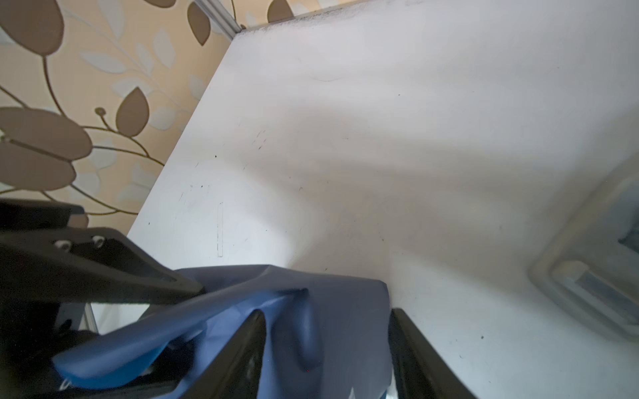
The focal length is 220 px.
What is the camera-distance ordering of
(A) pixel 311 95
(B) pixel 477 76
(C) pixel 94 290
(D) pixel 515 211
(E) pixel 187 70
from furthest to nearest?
1. (E) pixel 187 70
2. (A) pixel 311 95
3. (B) pixel 477 76
4. (D) pixel 515 211
5. (C) pixel 94 290

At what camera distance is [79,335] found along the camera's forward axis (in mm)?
136

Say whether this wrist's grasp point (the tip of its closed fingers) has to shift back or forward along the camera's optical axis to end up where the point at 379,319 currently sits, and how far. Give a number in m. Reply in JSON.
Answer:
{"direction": "forward", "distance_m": 0.071}

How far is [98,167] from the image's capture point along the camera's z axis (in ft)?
1.683

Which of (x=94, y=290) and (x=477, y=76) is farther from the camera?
(x=477, y=76)

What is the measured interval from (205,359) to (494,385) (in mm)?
189

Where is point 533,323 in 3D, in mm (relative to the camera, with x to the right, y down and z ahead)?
(144, 85, 155)

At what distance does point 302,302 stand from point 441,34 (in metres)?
0.324

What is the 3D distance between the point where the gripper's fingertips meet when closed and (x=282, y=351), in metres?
0.024

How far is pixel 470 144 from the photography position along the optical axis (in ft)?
0.704

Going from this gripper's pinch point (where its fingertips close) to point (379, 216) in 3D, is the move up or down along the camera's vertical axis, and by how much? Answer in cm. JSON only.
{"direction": "up", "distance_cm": 2.9}

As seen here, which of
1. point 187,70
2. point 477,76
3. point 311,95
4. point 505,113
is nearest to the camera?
point 505,113

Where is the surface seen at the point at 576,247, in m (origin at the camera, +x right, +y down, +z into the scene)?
(0.152, 0.031, 0.135)

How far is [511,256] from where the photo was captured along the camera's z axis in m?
0.173

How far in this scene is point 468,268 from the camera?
0.602 feet

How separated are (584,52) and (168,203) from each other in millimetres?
644

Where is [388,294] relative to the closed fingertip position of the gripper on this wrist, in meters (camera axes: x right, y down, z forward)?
(0.056, 0.035, 0.109)

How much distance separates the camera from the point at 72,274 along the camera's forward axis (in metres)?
0.096

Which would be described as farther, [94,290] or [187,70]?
[187,70]

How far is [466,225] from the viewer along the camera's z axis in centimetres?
19.4

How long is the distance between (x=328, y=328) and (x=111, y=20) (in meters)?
0.713

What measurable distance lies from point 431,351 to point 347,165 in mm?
224

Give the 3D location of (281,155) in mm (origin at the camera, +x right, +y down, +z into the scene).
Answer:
(-72, -56, 346)

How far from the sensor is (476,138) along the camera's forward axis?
0.701 ft

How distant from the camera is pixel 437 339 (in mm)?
179

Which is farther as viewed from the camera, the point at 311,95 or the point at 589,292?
the point at 311,95

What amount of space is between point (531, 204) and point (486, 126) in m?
0.078
